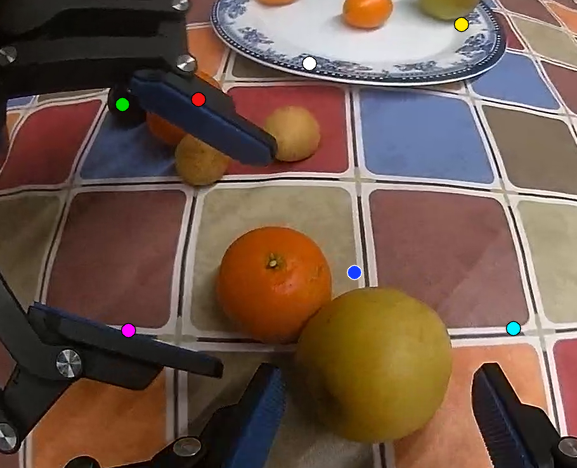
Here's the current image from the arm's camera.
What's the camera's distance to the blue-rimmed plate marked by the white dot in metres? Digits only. 0.209
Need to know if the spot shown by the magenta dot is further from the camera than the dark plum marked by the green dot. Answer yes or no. no
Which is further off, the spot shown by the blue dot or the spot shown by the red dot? spot shown by the blue dot
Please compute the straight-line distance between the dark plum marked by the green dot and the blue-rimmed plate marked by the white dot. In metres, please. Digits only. 0.106
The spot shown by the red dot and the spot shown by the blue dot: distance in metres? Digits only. 0.090
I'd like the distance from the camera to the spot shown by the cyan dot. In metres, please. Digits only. 0.140
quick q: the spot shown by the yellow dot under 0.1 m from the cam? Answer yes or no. no
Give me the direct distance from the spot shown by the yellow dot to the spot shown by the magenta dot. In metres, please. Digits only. 0.294
